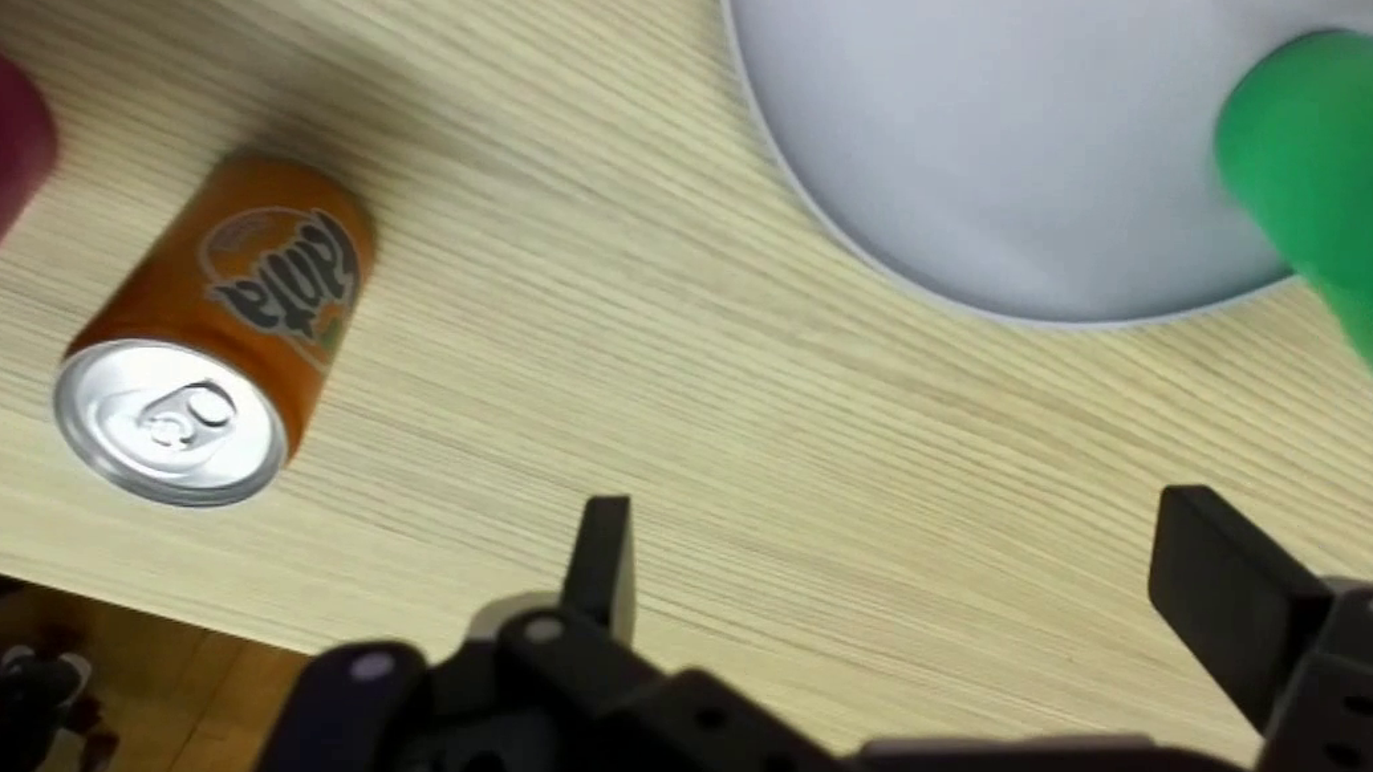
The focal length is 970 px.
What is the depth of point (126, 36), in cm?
28.0
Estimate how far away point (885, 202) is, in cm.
31.4
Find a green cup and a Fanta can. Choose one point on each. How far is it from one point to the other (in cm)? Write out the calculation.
Green cup: pixel (1353, 187), depth ≈ 23.9 cm
Fanta can: pixel (280, 271), depth ≈ 26.0 cm
Gap across the image ≈ 27.5 cm
Depth gap = 26.0 - 23.9 = 2.1 cm
Total distance = sqrt(gap across the image^2 + depth gap^2) = sqrt(27.5^2 + 2.1^2) = 27.6 cm
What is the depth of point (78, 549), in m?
0.402
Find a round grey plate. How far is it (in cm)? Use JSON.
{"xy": [1020, 167], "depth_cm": 31.4}
